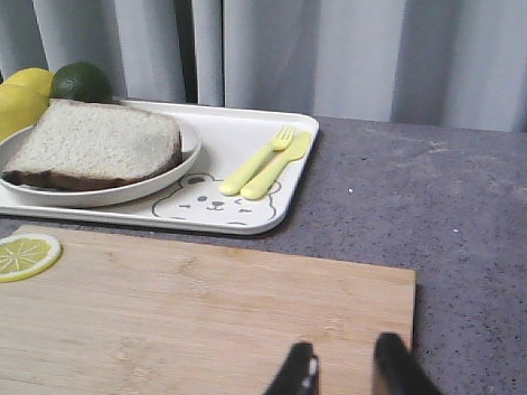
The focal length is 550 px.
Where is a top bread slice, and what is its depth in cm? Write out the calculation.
Pixel: (83, 147)
Opposite edges: (24, 141), (181, 154)
Apparent size = sqrt((181 - 24)**2 + (154 - 141)**2) = 158 px
Actual size ~ 14.2 cm
Distance = focal length * actual size / apparent size = 550 * 14.2 / 158 = 49.4 cm
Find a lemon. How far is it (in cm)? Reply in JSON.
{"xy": [16, 257], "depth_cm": 41.4}
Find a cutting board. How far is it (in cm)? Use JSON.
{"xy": [131, 354], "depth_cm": 34.3}
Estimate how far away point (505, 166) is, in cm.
61.4
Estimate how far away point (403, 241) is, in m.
0.486
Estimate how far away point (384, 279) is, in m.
0.411
